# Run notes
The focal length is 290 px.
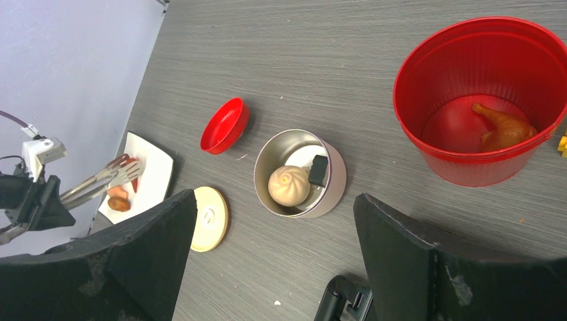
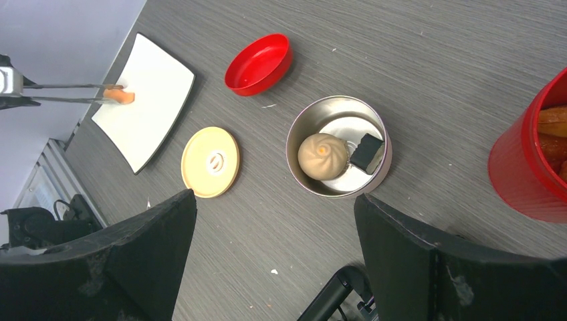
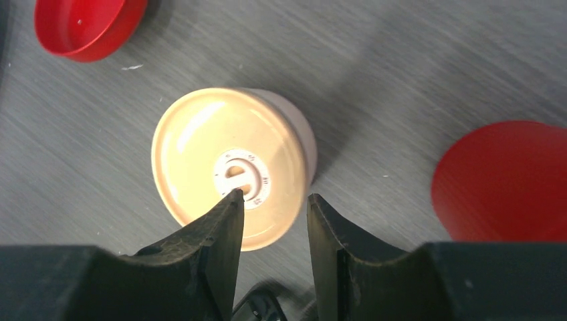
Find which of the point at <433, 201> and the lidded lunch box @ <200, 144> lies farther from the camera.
the point at <433, 201>
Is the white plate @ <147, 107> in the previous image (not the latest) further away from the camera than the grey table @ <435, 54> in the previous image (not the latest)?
yep
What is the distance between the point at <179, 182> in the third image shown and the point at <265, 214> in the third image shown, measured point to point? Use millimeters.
68 mm
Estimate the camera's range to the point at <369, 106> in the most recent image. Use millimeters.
232 mm
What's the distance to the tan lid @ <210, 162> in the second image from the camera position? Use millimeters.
468 mm
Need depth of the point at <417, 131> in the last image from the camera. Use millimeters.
228 mm
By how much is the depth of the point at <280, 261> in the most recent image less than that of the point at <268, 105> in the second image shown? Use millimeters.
155 mm
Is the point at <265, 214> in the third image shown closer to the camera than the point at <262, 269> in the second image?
yep
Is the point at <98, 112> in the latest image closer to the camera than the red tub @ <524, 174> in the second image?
nope
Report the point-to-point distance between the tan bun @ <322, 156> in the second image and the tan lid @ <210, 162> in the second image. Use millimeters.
207 mm
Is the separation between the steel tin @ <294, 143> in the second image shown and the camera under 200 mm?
nope
